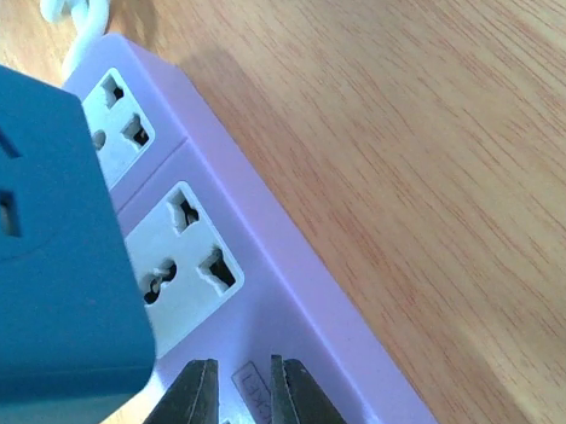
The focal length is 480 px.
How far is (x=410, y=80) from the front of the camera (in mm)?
130

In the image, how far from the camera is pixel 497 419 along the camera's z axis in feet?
0.35

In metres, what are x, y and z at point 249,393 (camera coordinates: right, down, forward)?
(-0.007, 0.039, 0.102)

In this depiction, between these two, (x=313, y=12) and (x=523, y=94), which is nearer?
(x=523, y=94)

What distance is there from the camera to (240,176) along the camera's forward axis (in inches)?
5.13

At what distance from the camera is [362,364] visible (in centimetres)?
10.3

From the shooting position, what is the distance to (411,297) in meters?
0.12

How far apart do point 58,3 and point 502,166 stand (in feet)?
0.52

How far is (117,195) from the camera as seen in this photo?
132mm

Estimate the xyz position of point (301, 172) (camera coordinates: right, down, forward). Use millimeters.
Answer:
(5, -12, 141)

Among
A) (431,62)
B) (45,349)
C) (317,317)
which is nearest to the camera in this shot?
(45,349)

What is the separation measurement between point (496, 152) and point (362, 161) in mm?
33

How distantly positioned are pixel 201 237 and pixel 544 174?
8.0 cm

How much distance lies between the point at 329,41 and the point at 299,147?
3.3 cm

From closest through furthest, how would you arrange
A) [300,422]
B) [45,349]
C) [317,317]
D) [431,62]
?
1. [45,349]
2. [300,422]
3. [317,317]
4. [431,62]

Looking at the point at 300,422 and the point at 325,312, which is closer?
the point at 300,422

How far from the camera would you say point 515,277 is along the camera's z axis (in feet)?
0.36

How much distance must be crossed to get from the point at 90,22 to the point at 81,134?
4.87 inches

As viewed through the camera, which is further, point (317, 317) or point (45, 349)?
point (317, 317)

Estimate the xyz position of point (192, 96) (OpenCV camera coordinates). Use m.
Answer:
(-0.030, -0.038, 0.154)

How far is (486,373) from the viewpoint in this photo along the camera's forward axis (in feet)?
0.36

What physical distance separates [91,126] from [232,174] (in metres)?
0.05

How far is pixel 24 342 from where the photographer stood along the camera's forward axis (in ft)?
0.14
